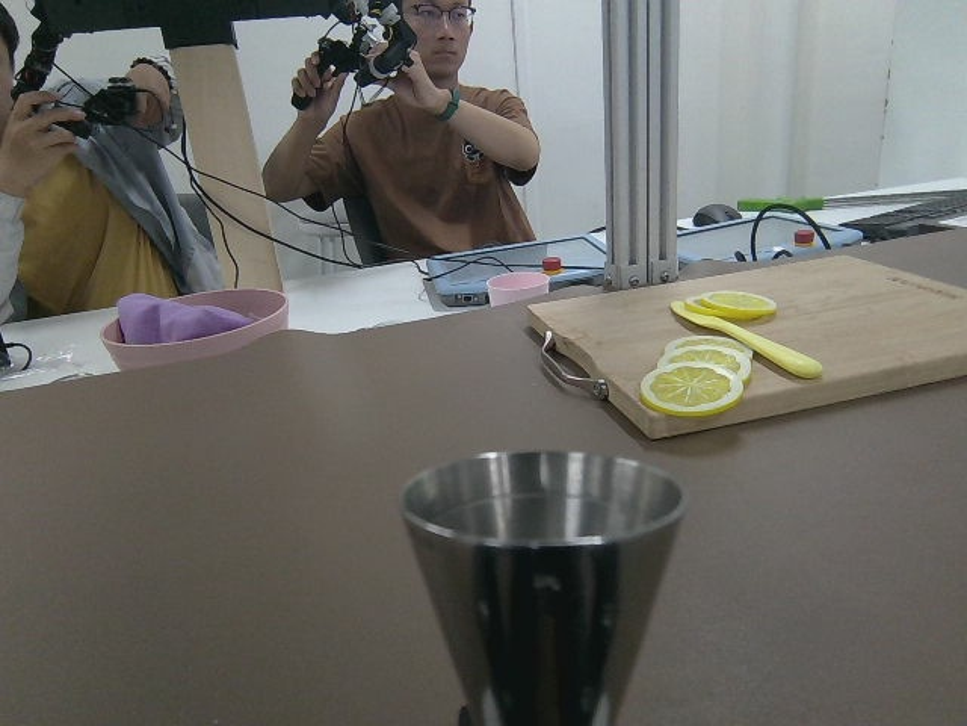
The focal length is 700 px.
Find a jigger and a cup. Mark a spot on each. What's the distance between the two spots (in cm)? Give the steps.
Jigger: at (541, 548), depth ≈ 11.2 cm
Cup: at (511, 286), depth ≈ 86.2 cm
Offset in the image plane ≈ 13.0 cm
Depth offset = 86.2 - 11.2 = 75.0 cm
Straight-line distance = √(offset in the image plane² + depth offset²) = √(13.0² + 75.0²) = 76.1 cm
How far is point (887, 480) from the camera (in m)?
0.354
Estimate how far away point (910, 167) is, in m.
2.270
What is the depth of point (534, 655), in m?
0.120
